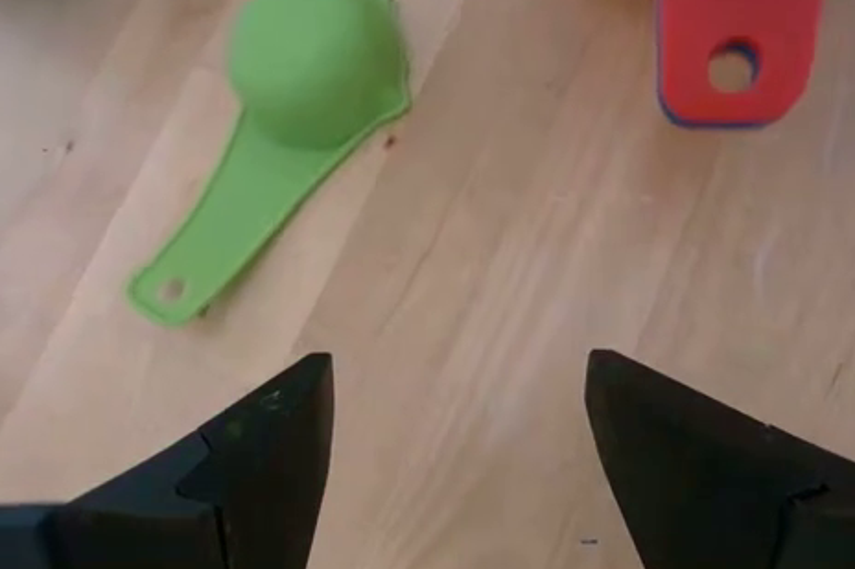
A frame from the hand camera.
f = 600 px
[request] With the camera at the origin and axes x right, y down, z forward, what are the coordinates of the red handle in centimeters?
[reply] (6.9, -5.2, 12.6)
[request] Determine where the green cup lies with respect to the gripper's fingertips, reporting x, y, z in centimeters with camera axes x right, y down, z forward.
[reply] (-4.5, -7.6, 7.9)
